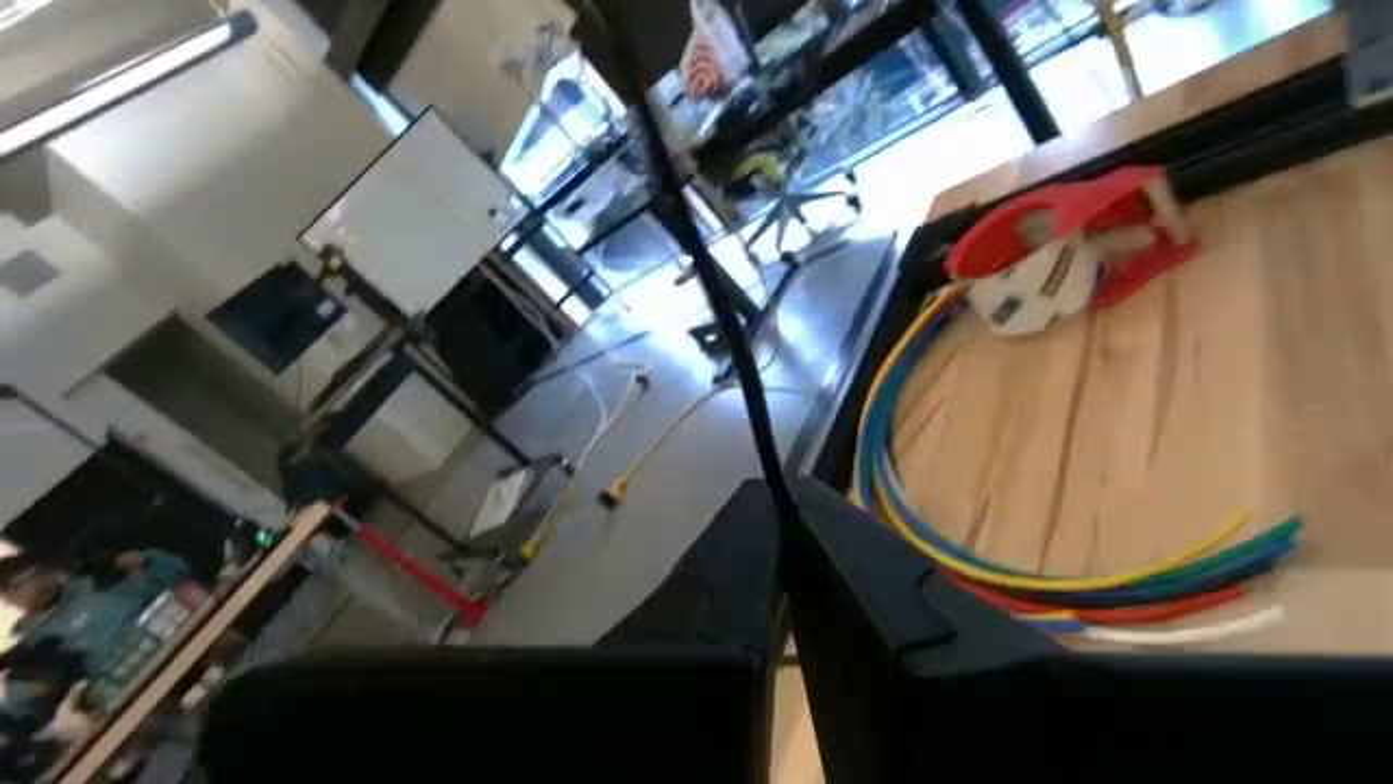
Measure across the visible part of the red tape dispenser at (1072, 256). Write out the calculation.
True size ~ 8.7 cm
Endpoints: (1039, 188), (1097, 308)
Size in the image = sqrt((1097 - 1039)**2 + (308 - 188)**2) = 133 px
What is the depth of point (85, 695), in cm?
222.0
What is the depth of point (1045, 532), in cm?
34.5
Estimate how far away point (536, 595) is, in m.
2.645
